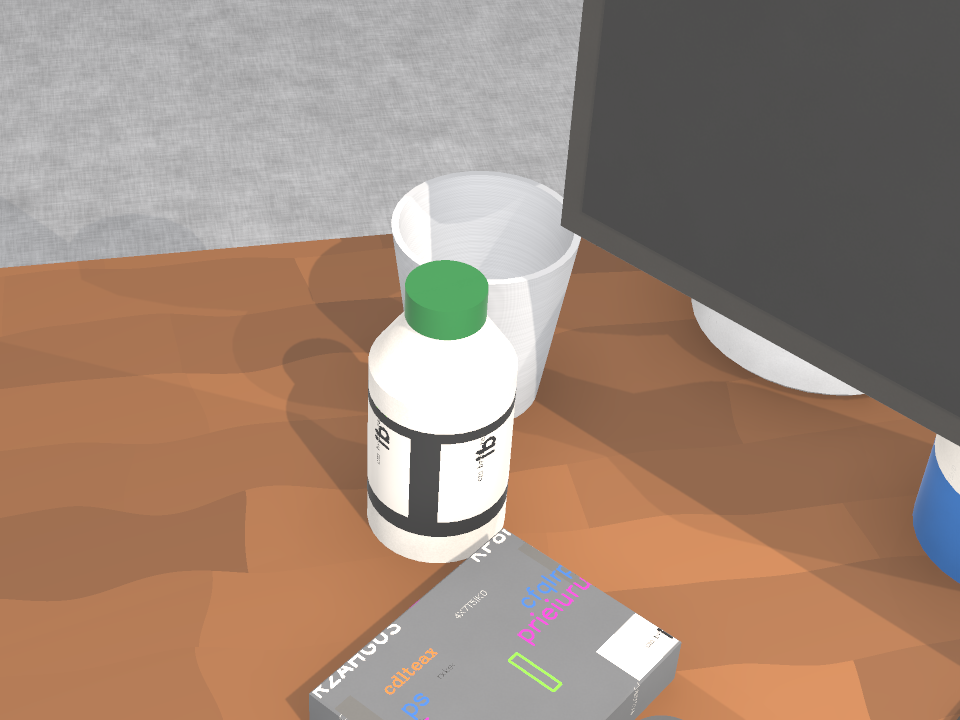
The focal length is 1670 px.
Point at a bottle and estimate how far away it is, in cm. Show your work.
Position in the image: (440, 418)
Endpoints: (368, 410), (513, 412)
Span in pixels = √((513 - 368)² + (412 - 410)²) = 145 px
Real span ≈ 5.4 cm
Distance = focal length × real span / span in pixels = 1670 × 5.4 / 145 = 62.2 cm
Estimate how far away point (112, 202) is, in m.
2.08
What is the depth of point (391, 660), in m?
0.59
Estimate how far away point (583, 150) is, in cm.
57.5
